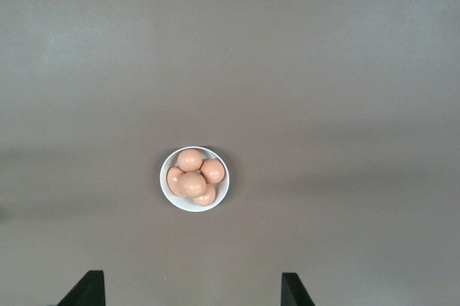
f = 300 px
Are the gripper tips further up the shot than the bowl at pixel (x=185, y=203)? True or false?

false

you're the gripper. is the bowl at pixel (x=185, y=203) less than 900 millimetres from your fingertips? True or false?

true

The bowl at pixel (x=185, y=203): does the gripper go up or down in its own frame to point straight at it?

down

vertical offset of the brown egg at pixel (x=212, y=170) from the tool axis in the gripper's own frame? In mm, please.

up: 18

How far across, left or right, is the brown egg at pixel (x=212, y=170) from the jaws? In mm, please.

right: 9

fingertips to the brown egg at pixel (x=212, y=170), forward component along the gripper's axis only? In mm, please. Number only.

353

